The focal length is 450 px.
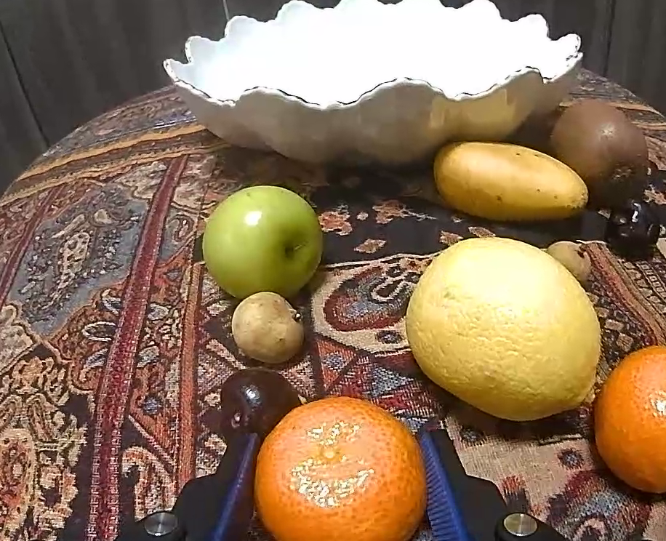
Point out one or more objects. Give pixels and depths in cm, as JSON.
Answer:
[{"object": "small dark fruit", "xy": [259, 401], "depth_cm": 12.9}, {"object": "green apple", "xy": [263, 242], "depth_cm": 16.4}, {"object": "big yellow citrus", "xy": [503, 329], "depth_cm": 11.1}, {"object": "patterned tablecloth", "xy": [54, 415], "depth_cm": 15.1}, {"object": "white scalloped bowl", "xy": [374, 124], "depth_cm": 19.9}]

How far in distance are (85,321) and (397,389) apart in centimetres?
14.4

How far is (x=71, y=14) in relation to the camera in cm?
59.1

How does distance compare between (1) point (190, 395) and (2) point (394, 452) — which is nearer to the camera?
(2) point (394, 452)

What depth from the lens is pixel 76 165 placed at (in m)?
0.33

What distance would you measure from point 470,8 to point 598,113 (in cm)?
21.8

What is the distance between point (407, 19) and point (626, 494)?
41.3cm

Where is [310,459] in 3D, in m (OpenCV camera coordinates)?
(-0.005, 0.044, 0.097)

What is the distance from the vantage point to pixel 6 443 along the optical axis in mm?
142

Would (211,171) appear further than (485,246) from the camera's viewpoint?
Yes

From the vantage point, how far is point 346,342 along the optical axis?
166 mm

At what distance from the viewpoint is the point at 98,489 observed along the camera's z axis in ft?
0.42

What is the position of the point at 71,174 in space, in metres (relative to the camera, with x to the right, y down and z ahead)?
(-0.211, -0.084, 0.315)

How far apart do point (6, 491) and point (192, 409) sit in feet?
0.29

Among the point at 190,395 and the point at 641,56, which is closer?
the point at 190,395

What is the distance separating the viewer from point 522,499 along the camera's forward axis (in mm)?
114

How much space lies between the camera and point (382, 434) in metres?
0.10

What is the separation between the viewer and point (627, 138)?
0.18 m
